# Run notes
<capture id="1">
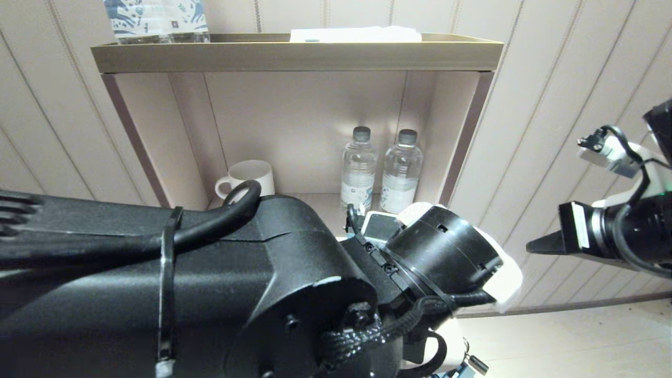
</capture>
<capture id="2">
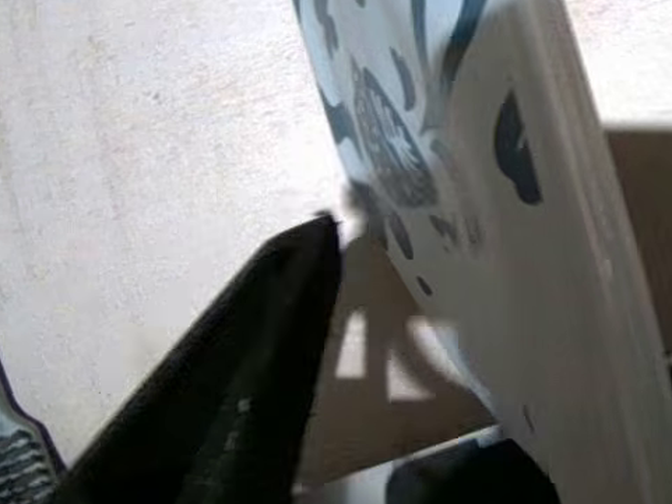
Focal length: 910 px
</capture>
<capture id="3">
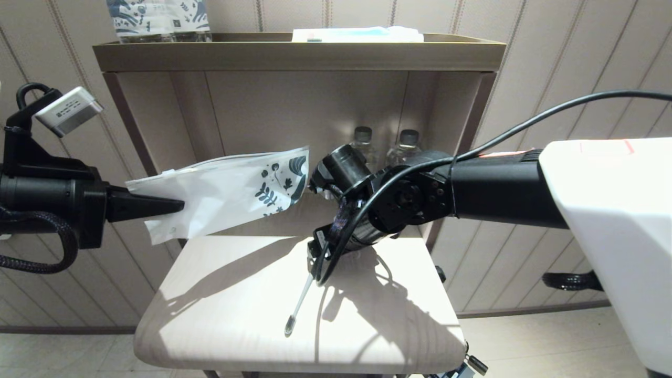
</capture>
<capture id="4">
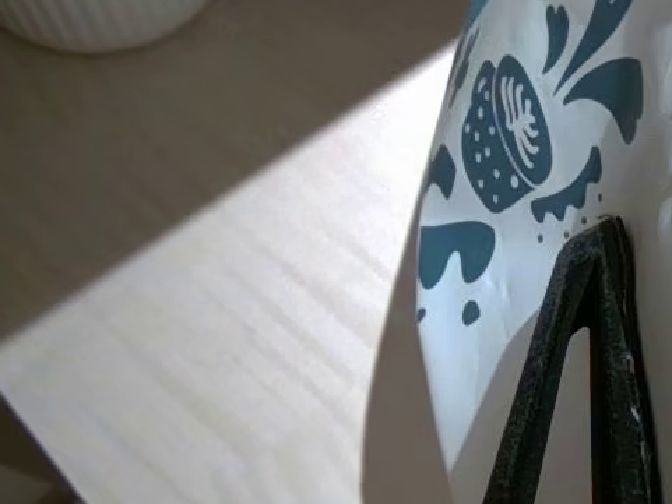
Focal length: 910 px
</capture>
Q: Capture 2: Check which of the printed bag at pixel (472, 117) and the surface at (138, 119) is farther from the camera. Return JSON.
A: {"answer": "surface at (138, 119)"}
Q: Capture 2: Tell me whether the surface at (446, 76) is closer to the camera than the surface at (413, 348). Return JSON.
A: {"answer": true}
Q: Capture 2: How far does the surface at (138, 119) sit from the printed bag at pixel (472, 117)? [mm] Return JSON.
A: {"answer_mm": 99}
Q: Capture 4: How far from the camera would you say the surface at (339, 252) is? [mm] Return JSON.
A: {"answer_mm": 310}
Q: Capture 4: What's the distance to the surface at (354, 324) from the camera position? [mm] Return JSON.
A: {"answer_mm": 301}
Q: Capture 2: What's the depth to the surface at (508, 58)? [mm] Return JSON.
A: {"answer_mm": 78}
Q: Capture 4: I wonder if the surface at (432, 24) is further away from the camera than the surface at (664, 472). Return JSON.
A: {"answer": true}
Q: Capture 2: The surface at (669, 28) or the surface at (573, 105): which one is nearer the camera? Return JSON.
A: {"answer": "surface at (573, 105)"}
